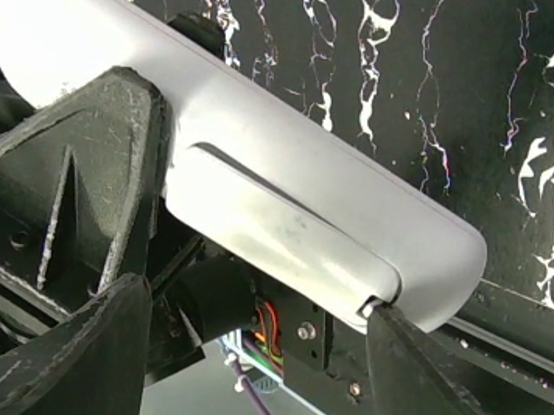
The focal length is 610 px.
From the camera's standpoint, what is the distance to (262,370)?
0.53 m

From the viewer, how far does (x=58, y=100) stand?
148 mm

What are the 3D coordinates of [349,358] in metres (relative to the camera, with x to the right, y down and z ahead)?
(0.052, 0.109, 0.434)

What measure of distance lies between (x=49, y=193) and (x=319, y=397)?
35.1 centimetres

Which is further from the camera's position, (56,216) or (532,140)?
(532,140)

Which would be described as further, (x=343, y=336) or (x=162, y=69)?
(x=343, y=336)

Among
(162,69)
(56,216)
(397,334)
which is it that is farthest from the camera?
(56,216)

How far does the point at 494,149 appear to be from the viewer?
1.030ft

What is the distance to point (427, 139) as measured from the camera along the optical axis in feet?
1.13

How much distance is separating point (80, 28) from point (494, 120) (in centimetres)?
22.4

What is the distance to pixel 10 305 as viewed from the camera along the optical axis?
0.632 ft

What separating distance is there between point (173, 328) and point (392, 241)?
293 mm

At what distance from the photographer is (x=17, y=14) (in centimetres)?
15.3

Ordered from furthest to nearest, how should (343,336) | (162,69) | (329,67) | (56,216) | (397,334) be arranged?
(343,336) > (329,67) > (56,216) > (162,69) > (397,334)

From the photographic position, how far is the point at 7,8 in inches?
6.05

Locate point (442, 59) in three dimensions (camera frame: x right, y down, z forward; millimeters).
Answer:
(86, -77, 325)

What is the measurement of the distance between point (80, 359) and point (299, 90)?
334 mm

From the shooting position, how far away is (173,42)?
148 millimetres

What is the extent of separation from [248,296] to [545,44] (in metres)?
0.28

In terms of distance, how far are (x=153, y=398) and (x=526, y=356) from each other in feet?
1.74

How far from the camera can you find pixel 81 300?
178 mm

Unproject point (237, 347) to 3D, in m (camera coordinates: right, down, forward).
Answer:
(-0.037, 0.129, 0.554)

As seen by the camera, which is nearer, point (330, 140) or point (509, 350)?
point (330, 140)
